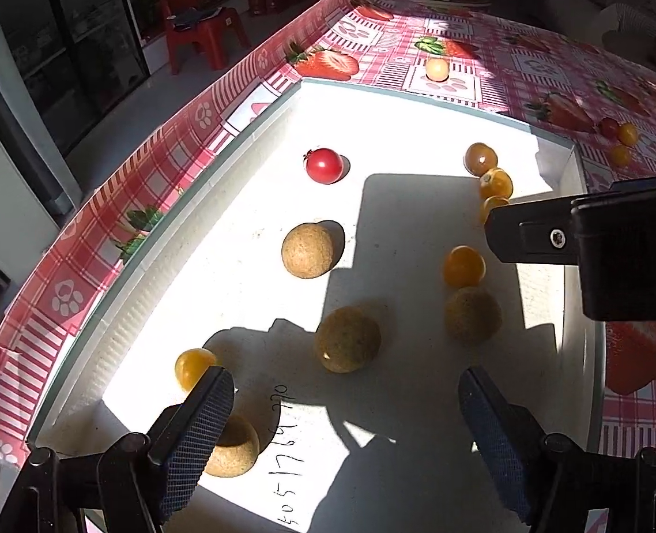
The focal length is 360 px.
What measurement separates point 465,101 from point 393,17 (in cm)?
30.5

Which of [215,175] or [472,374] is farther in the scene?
[215,175]

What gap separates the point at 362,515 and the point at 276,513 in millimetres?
33

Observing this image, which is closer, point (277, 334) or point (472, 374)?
point (472, 374)

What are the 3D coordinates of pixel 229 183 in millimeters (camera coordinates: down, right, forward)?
(-49, -58, 201)

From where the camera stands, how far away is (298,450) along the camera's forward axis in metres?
0.126

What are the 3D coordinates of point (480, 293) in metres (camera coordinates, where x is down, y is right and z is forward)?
(0.011, 0.064, 0.140)

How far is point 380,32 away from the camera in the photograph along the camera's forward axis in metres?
0.410

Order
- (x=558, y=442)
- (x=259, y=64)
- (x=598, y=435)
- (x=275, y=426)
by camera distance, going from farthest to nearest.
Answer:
(x=259, y=64)
(x=275, y=426)
(x=598, y=435)
(x=558, y=442)

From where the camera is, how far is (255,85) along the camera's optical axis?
0.878 ft

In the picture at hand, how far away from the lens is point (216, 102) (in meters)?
0.231

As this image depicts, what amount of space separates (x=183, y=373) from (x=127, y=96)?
209.6 cm

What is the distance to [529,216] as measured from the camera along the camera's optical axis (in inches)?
3.79

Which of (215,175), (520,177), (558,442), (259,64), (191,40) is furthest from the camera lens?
(191,40)

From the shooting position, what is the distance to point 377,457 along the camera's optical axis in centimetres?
12.3

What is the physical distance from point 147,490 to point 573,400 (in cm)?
15.3

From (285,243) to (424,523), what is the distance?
134mm

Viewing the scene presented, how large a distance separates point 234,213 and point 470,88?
26.2cm

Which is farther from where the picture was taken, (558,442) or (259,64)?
(259,64)

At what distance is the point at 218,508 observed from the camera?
11.2 cm

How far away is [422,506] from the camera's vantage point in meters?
0.110

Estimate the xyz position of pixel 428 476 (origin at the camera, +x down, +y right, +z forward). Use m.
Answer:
(0.081, 0.038, 0.117)

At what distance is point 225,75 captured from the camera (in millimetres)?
225
